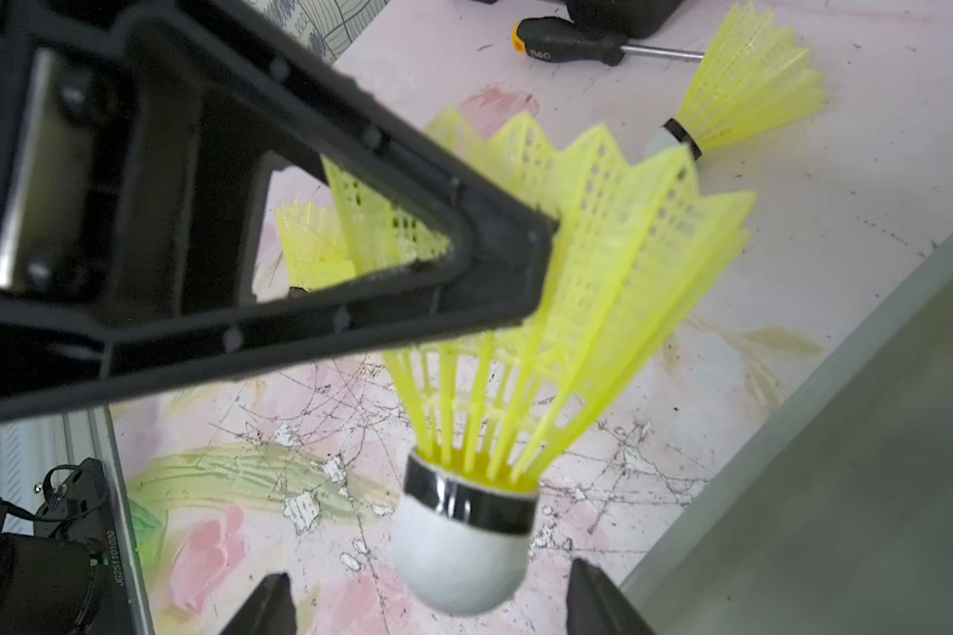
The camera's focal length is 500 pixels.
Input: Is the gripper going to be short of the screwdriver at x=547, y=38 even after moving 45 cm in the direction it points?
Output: no
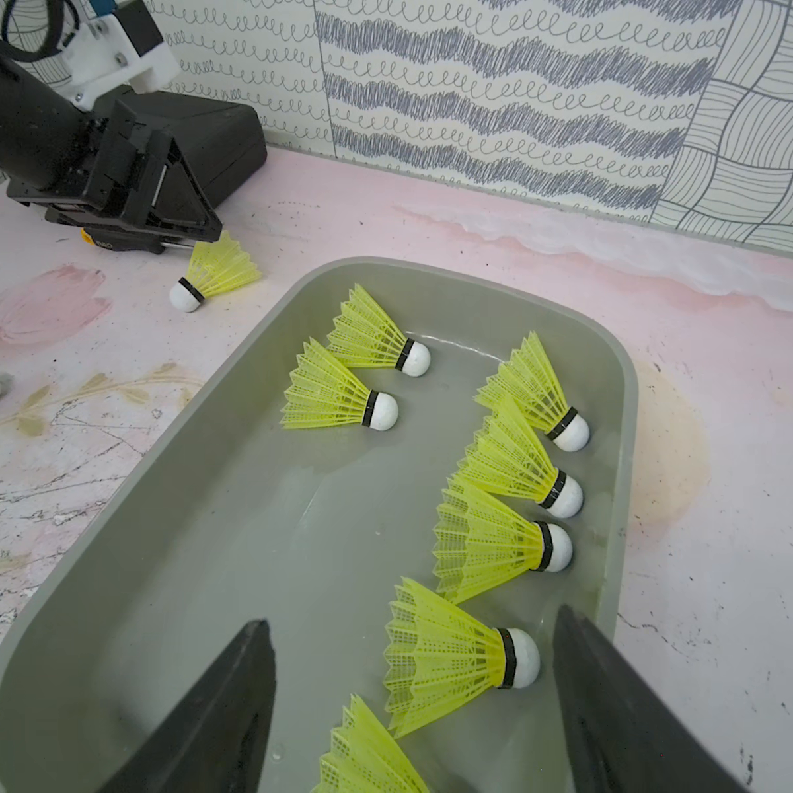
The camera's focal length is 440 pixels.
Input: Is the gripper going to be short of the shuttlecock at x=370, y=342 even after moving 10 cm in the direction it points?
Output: yes
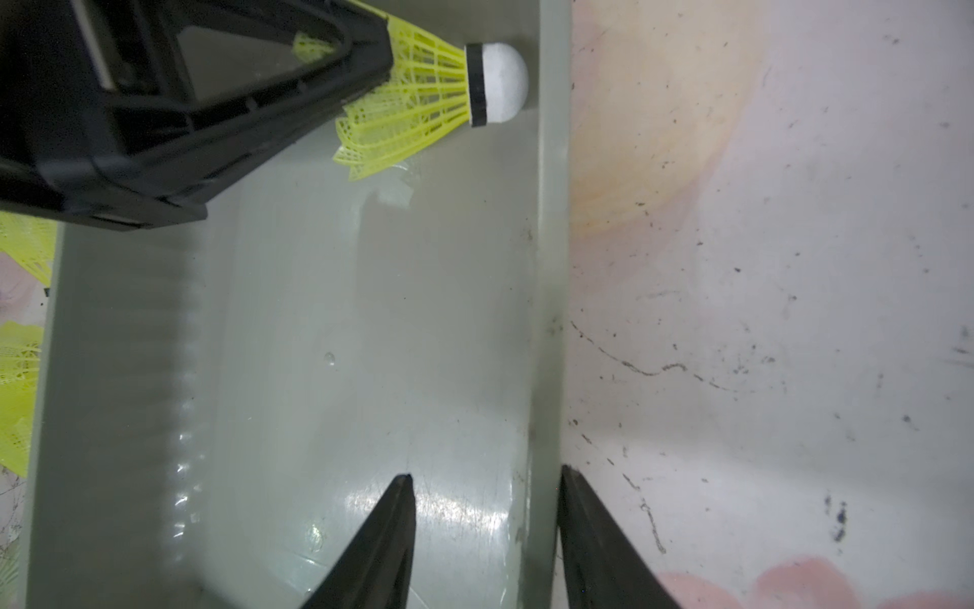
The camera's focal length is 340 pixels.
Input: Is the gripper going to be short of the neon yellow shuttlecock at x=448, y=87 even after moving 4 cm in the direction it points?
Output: yes
